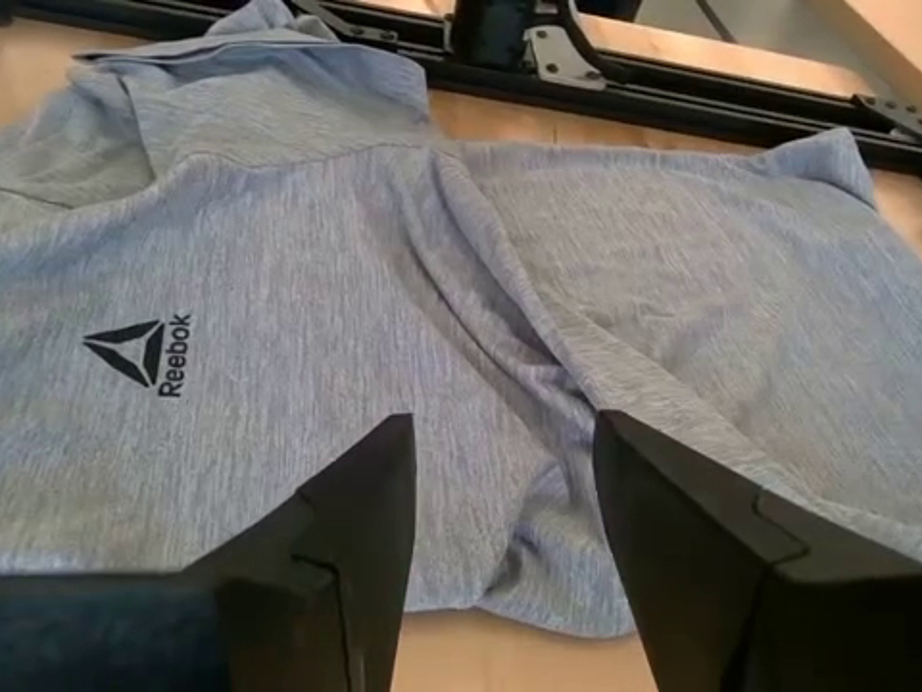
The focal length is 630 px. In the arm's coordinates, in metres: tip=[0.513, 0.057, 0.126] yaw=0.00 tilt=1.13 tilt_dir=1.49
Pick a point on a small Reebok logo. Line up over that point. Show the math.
Small Reebok logo: at (104, 343)
Where the gripper would land: (409, 672)
Offset right in the picture ≈ -0.124 m
Offset up in the picture ≈ 0.103 m
Picture right, in the arm's axes = (cos(yaw), sin(yaw)) = (cos(0.00), sin(0.00)) = (1.000, 0.000)
Picture up, in the arm's axes = (-sin(yaw), cos(yaw)) = (0.000, 1.000)
Move = offset right × picture right + offset up × picture up = -0.124 × (1.000, 0.000) + 0.103 × (0.000, 1.000) = (-0.124, 0.103) m
Goal = tip + move = (0.513, 0.057) + (-0.124, 0.103) = (0.389, 0.160) m
Length of the move = √((-0.124)² + 0.103²) = 0.161 m
Lined up to begin with (within 0.02 m)? 0.161 ≥ 0.02, so no
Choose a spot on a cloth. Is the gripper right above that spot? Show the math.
Cloth: at (227, 212)
Where the gripper would land: (409, 672)
Offset right in the picture ≈ -0.096 m
Offset up in the picture ≈ 0.181 m
Picture right, in the arm's axes = (cos(yaw), sin(yaw)) = (cos(0.00), sin(0.00)) = (1.000, 0.000)
Picture up, in the arm's axes = (-sin(yaw), cos(yaw)) = (0.000, 1.000)
Move = offset right × picture right + offset up × picture up = -0.096 × (1.000, 0.000) + 0.181 × (0.000, 1.000) = (-0.096, 0.181) m
Goal = tip + move = (0.513, 0.057) + (-0.096, 0.181) = (0.417, 0.238) m
Length of the move = √((-0.096)² + 0.181²) = 0.205 m
Lined up (within 0.02 m)? 0.205 ≥ 0.02, so no
